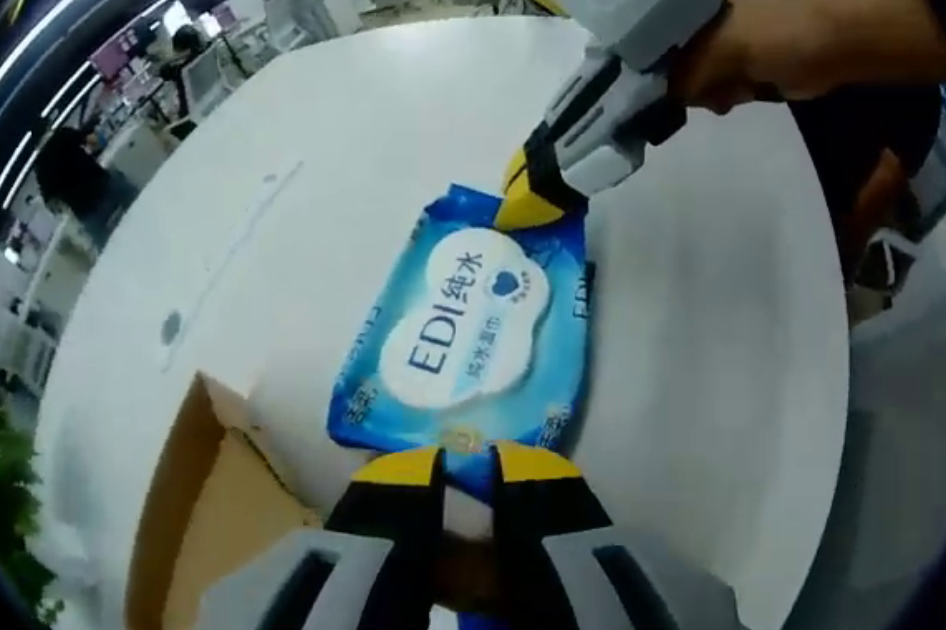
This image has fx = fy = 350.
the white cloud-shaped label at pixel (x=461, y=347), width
~2.6 inches

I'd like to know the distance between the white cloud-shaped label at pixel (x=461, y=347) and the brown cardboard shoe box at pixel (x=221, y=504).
~8.1 inches

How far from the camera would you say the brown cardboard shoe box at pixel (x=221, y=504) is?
~6.4 inches

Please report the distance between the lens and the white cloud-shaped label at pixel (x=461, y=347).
~6.7 inches

